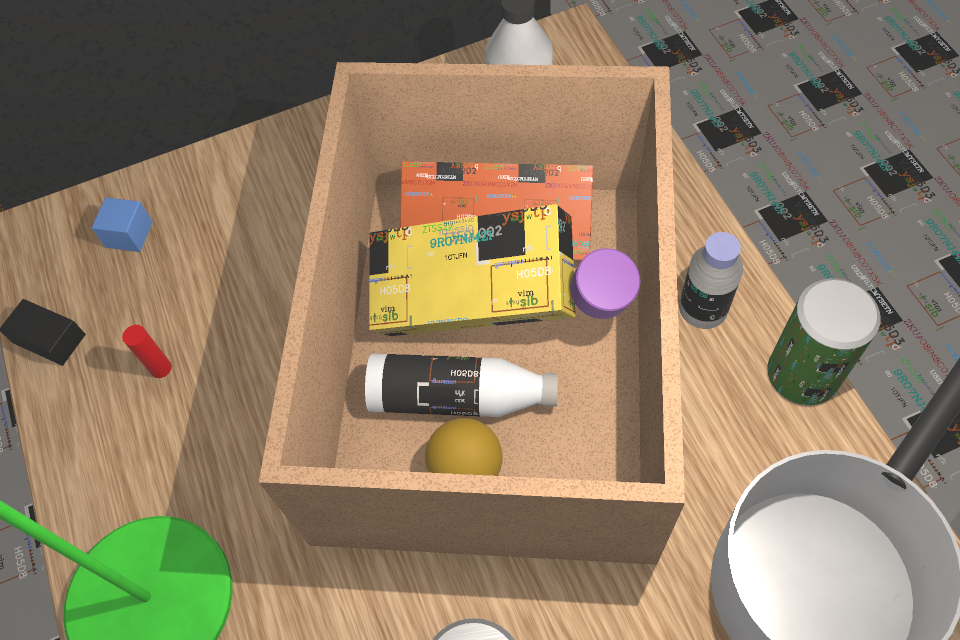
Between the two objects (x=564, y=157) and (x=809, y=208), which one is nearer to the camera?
(x=564, y=157)

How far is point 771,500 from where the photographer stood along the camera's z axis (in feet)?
2.670

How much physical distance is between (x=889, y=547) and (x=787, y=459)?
142 millimetres

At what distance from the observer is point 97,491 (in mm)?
854

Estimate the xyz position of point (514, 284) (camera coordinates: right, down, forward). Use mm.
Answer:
(30, -31, 817)

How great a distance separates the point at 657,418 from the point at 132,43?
728 millimetres

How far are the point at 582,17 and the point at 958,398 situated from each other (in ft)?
2.001

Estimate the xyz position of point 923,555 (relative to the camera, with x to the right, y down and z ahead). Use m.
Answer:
(0.352, 0.187, 0.747)

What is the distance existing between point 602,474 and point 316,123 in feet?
1.663

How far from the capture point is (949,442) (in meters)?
1.536

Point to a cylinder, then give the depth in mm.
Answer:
[147,351], 862 mm

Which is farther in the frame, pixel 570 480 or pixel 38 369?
pixel 38 369

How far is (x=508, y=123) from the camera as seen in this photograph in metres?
0.899

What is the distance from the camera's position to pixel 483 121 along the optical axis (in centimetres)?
89.9

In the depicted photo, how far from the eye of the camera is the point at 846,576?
78.0 centimetres

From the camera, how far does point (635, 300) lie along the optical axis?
3.005 feet

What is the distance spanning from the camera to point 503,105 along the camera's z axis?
0.877 m

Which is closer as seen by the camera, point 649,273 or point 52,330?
point 649,273
